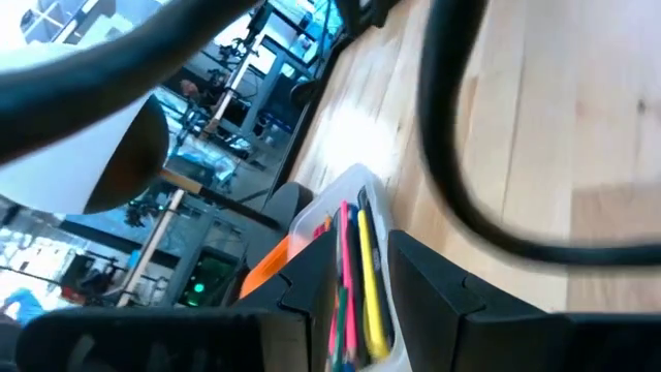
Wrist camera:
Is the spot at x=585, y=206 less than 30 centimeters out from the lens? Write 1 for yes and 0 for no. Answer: 1
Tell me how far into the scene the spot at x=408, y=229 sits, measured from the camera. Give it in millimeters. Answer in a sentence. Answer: The spot at x=408, y=229 has a depth from the camera of 304 millimeters.
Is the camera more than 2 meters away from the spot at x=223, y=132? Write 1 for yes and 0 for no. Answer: 1
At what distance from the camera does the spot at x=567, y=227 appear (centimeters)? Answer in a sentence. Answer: The spot at x=567, y=227 appears at a camera distance of 19.5 centimeters.
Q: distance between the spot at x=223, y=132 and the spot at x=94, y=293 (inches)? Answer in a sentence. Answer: The actual distance between the spot at x=223, y=132 and the spot at x=94, y=293 is close to 76.3 inches.
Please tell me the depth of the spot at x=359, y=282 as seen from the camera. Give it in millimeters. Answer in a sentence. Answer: The distance from the camera to the spot at x=359, y=282 is 295 millimeters.
